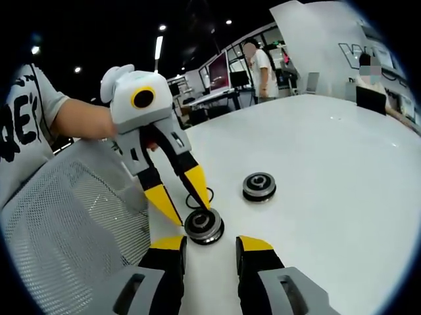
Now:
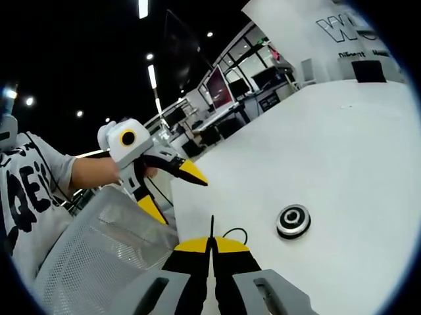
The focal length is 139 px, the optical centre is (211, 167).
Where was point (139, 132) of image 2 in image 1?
moved
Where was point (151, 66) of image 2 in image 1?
[161, 37]
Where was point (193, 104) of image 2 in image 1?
[189, 83]
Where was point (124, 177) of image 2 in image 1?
moved
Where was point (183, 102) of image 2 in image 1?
[180, 79]
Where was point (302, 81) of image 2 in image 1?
[303, 90]
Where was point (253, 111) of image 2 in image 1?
[246, 102]
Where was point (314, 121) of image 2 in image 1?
[300, 120]
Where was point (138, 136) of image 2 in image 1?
moved
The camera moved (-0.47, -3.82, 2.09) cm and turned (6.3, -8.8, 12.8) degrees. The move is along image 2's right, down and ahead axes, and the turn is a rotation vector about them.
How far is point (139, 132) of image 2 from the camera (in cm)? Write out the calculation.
Match in image 1: it moved, so can't triangulate
Depth ≈ 19.7 cm
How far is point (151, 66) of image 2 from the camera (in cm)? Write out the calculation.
Match in image 1: (161, 37)
Lens distortion: too large to triangulate
Depth ≈ 198.8 cm
